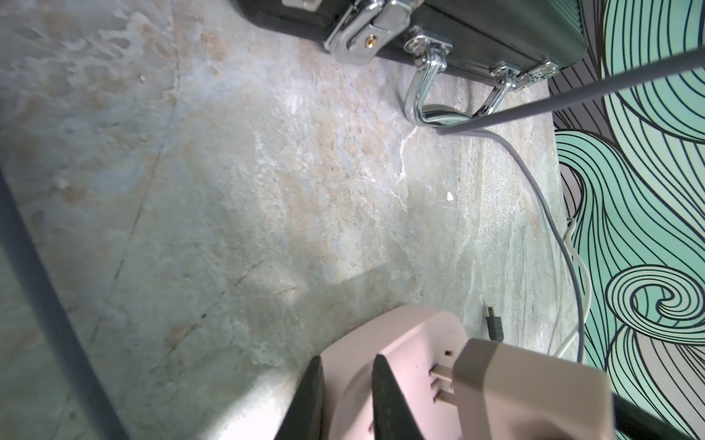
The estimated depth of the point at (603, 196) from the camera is 15.4 in.
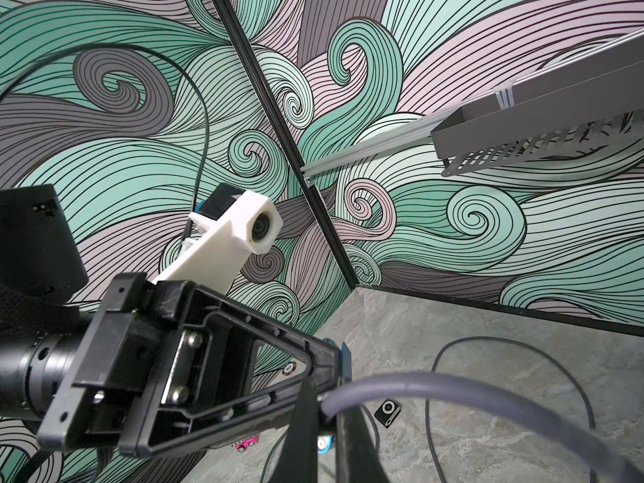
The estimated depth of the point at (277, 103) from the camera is 28.5 in.
